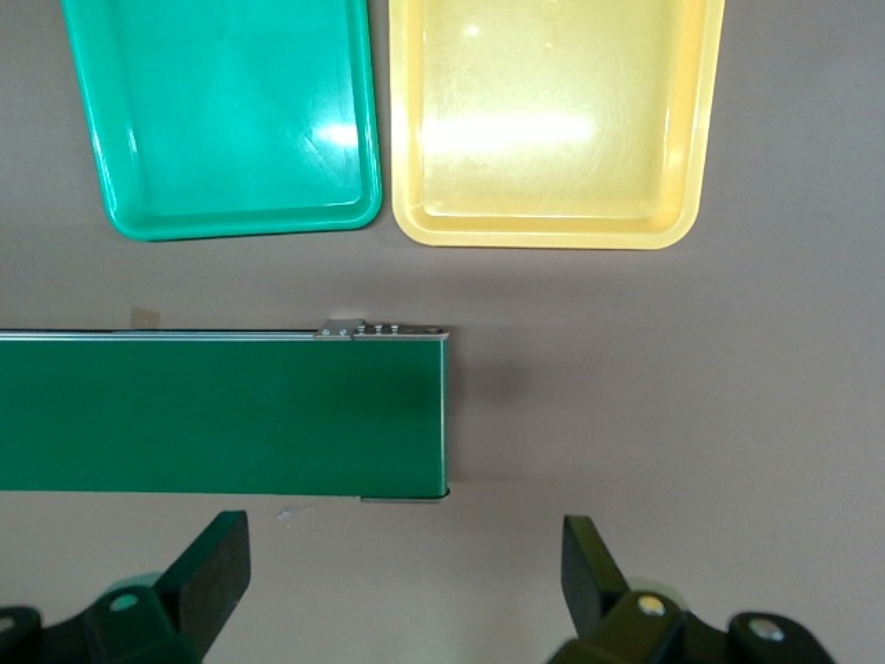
Input: What is the lateral distance, with direction, from the gripper tips to the yellow tray seen at column 551, row 118? Give it in metres. Return JSON. Count left as positive.
Output: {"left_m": -0.106}
Input: Would the hand remain short of the yellow tray seen at column 551, row 118 following a 0.2 m forward move along its axis? Return JSON.
Output: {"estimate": true}
